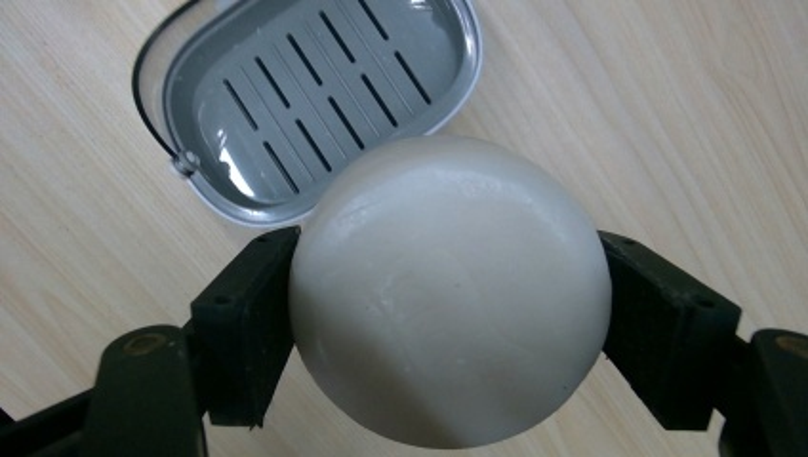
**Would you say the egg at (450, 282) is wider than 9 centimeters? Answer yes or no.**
no

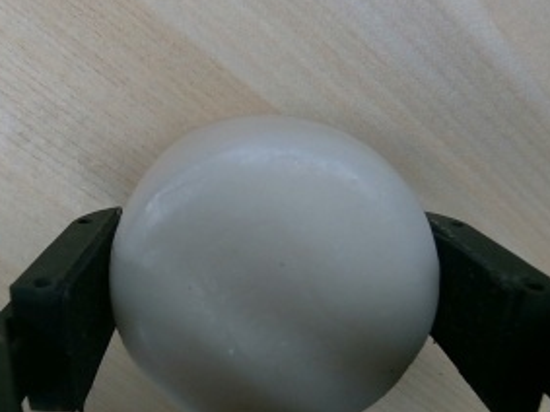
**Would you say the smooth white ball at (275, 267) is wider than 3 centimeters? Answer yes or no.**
yes

